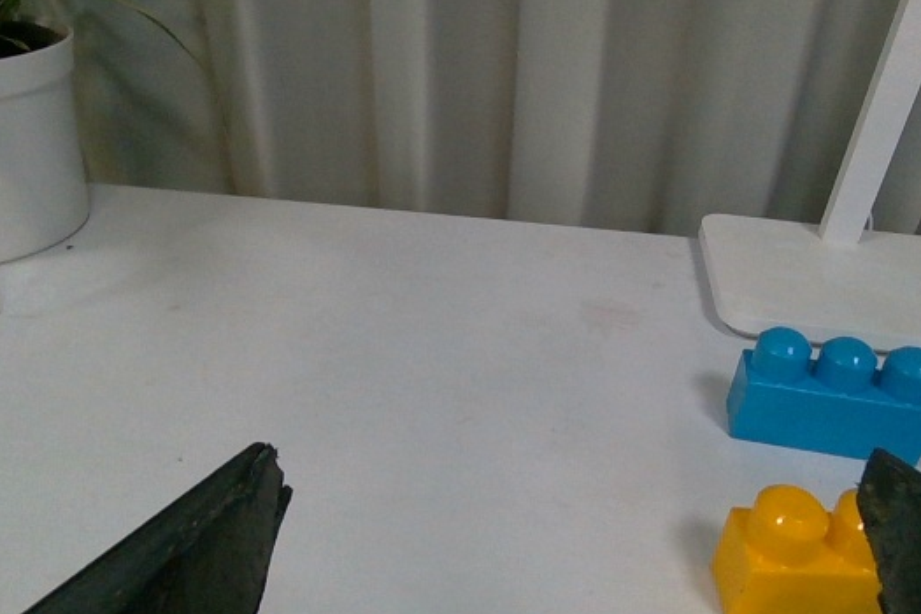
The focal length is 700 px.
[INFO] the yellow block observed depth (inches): 10.4
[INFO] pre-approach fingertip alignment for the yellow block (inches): right: 4.0, down: 5.5
